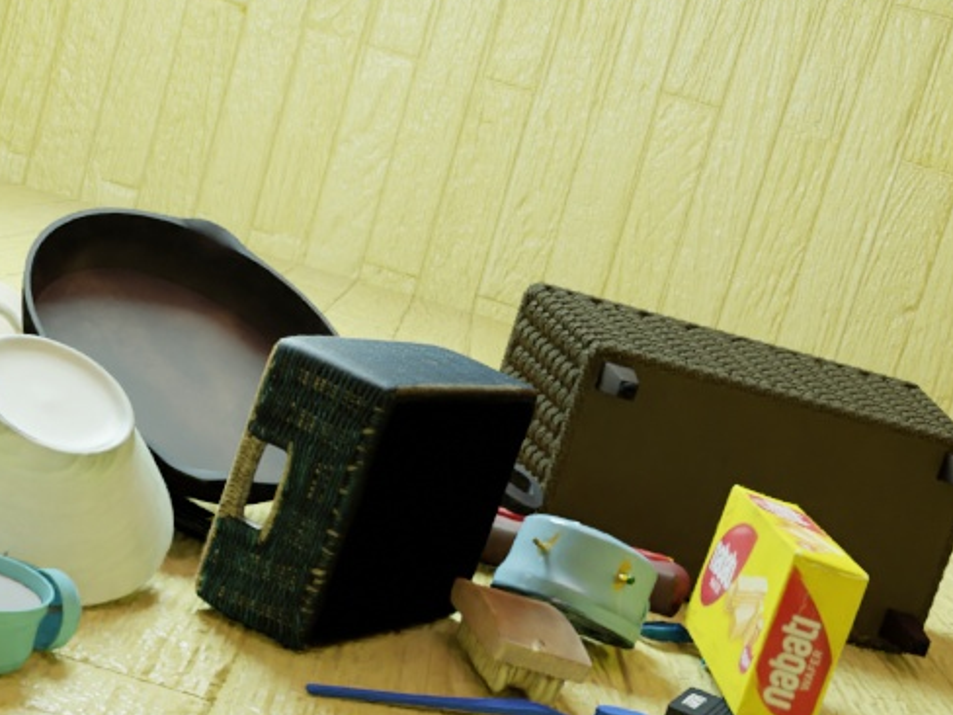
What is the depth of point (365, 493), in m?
0.907
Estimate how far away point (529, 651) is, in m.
0.909
